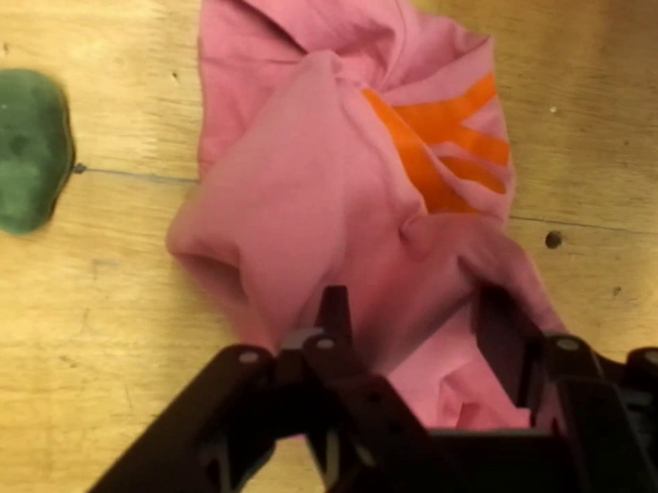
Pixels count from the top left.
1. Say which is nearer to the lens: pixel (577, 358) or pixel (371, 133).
pixel (577, 358)
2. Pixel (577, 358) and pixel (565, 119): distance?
~167 mm
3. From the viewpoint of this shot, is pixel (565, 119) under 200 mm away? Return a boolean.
false
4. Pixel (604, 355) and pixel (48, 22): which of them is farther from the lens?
pixel (604, 355)
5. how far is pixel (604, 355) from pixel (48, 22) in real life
~316 mm
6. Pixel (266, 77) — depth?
~210 mm
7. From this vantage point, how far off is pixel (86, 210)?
~221 mm
